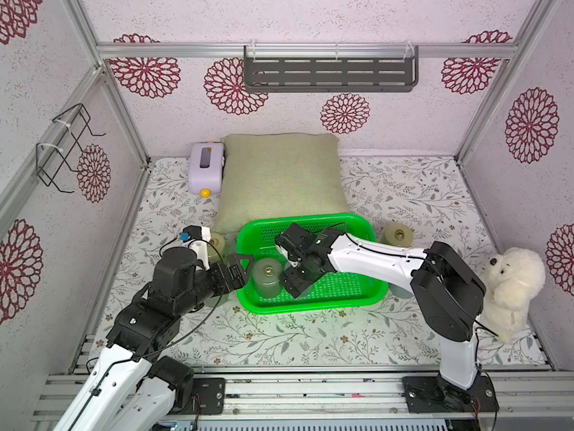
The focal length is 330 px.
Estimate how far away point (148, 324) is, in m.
0.506
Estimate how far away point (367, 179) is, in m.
1.184
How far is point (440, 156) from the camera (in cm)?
125.7
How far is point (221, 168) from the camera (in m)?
1.095
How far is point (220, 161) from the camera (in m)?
1.111
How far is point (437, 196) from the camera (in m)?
1.135
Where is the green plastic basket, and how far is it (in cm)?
(255, 236), 93.8 cm
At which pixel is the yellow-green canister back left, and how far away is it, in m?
(217, 242), 0.906 m
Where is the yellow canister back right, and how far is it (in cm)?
(398, 234), 92.2 cm
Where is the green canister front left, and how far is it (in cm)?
(266, 273), 84.8 cm
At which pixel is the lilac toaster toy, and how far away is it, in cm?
(207, 160), 109.8 cm
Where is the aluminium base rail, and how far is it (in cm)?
(522, 393), 77.3 cm
